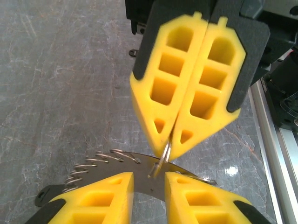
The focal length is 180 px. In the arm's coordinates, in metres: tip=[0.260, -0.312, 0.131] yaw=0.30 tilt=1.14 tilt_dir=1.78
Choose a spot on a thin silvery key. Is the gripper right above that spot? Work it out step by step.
Thin silvery key: at (164, 156)
Spot straight below the gripper: (144, 188)
Gap right in the picture ~ 0.003 m
Gap up in the picture ~ 0.003 m
Picture right, in the arm's axes = (cos(yaw), sin(yaw)) = (cos(0.30), sin(0.30)) = (0.955, 0.296)
Picture up, in the arm's axes = (-sin(yaw), cos(yaw)) = (-0.296, 0.955)
Move = gap right * picture right + gap up * picture up = 0.003 * (0.955, 0.296) + 0.003 * (-0.296, 0.955) = (0.002, 0.004) m
Target = tip + move = (0.260, -0.312) + (0.002, 0.004) = (0.262, -0.308) m
Distance to move = sqrt(0.002**2 + 0.004**2) = 0.004 m
Lined up (within 0.02 m)? 0.004 < 0.02, so yes
